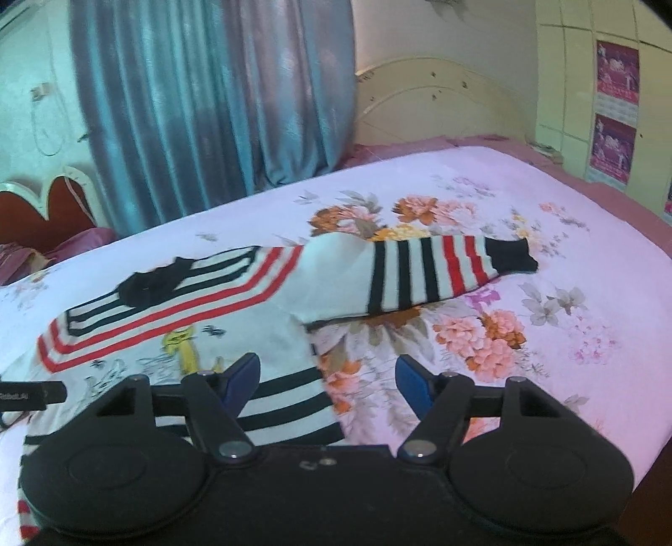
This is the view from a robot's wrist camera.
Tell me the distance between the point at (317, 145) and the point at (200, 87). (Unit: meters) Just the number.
0.71

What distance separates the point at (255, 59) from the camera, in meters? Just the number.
1.23

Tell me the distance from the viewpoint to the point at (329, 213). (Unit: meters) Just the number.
0.58

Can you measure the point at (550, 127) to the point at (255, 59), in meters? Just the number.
2.33

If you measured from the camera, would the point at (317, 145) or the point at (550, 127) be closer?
point at (317, 145)

